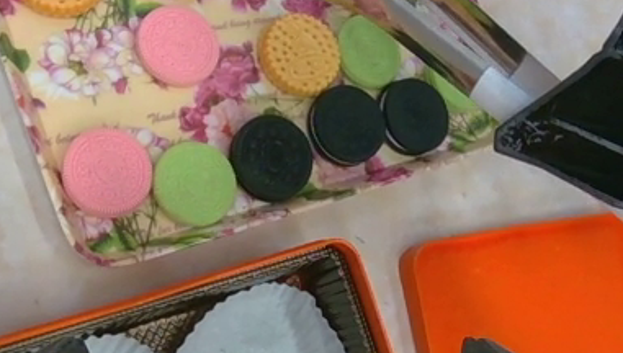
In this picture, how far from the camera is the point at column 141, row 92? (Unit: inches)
I'd say 14.6 inches.
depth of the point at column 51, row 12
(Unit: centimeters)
That's 35.5 centimeters.
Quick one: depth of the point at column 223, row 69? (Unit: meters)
About 0.395 meters from the camera.
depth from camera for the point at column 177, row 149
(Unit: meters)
0.363 meters.
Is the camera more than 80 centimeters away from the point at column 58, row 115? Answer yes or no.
No.
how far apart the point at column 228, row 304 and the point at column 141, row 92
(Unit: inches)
Somewhere around 4.7 inches.
